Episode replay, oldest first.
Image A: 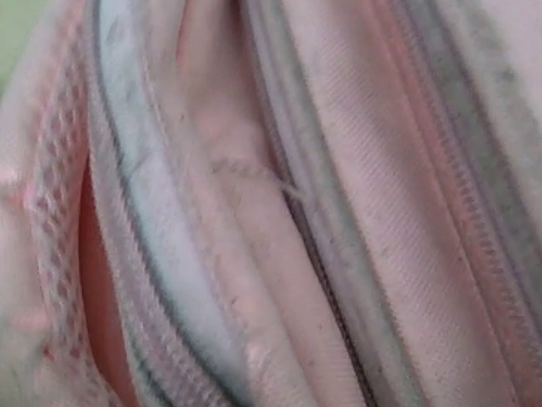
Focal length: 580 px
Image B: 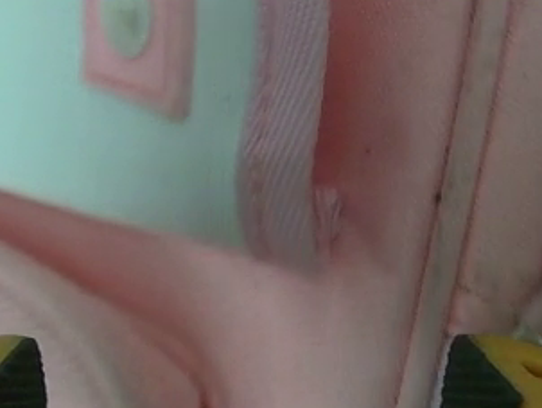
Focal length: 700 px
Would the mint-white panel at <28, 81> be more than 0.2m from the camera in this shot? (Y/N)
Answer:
N
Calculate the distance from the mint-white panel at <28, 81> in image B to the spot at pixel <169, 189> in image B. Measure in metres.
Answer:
About 0.032m apart.
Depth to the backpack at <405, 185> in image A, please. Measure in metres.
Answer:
0.094m, roughly.
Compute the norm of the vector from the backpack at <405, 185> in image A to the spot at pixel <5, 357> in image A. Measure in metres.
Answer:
0.068m or so.
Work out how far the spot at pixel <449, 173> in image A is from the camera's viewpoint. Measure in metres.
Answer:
Depth: 0.095m.
